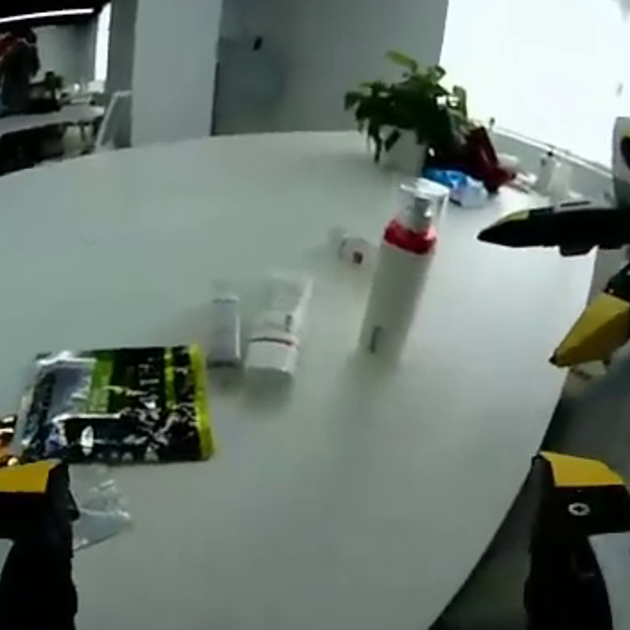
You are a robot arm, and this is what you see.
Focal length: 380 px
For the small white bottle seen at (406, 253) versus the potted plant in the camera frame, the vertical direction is down.
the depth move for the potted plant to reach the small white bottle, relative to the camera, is closer
